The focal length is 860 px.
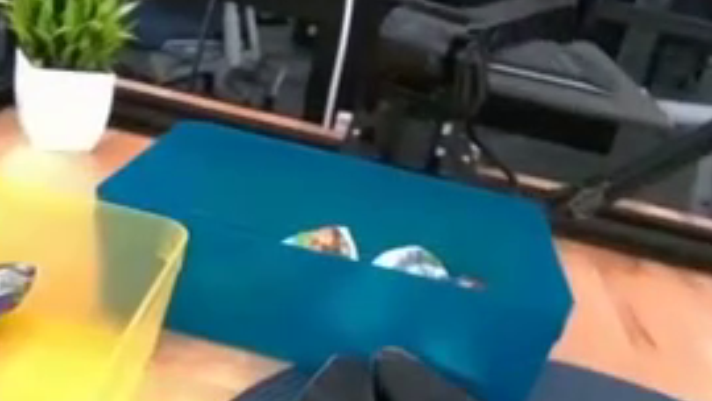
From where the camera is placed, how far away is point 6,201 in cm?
42.4

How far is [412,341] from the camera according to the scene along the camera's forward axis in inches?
17.33

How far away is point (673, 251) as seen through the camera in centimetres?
76.9

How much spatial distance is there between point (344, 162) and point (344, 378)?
509mm

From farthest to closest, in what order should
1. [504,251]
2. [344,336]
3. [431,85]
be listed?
[431,85]
[504,251]
[344,336]

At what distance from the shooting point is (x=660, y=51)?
3824mm

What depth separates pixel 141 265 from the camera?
432mm

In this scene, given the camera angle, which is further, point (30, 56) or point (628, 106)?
point (628, 106)

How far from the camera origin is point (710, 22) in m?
3.71

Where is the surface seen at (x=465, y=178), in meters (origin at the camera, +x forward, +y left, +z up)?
(0.763, -0.093, 0.019)

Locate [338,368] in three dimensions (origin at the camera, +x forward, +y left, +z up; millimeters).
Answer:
(99, 2, -20)

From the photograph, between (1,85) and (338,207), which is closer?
(338,207)

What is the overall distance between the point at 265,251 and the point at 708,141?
0.45 m

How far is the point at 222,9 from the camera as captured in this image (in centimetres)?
106.1

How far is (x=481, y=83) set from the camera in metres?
0.73

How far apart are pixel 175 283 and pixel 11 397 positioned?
0.350ft

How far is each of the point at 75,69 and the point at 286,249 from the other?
313 millimetres

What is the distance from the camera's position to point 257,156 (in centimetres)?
60.4

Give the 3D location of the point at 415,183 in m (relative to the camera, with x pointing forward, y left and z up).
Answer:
(0.600, -0.039, 0.011)

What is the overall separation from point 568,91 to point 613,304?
47.7 cm

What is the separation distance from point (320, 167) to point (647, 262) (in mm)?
326

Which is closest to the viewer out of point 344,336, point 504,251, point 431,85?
point 344,336

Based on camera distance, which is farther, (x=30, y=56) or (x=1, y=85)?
(x=1, y=85)
